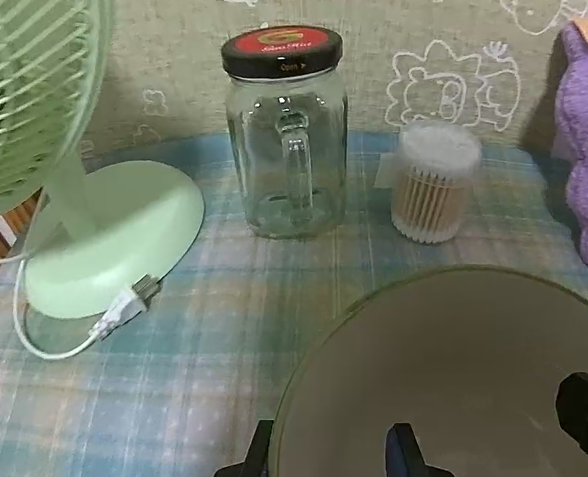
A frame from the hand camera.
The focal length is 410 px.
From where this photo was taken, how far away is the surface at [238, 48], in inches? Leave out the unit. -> 8.8
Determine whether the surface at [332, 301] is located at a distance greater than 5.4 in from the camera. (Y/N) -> Y
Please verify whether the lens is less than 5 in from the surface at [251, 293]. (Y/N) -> N
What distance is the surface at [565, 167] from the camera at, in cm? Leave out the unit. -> 35.3
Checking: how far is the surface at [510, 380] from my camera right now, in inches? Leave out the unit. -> 5.0
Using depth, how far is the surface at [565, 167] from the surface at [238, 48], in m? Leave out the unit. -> 0.333
